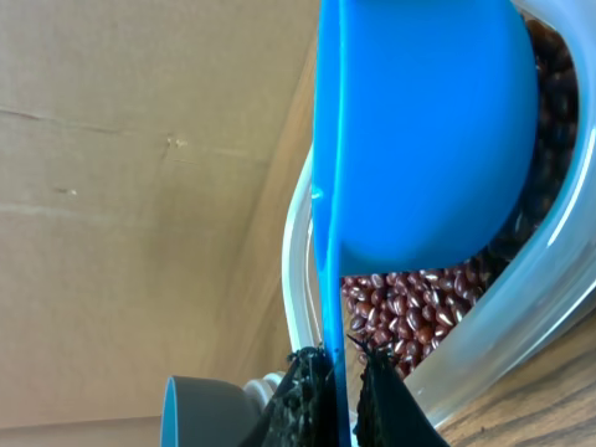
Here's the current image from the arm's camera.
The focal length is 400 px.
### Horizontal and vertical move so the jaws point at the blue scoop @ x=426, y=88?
Right by 1.5 cm, then up by 6.2 cm.

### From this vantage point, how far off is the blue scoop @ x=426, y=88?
7.9 cm.

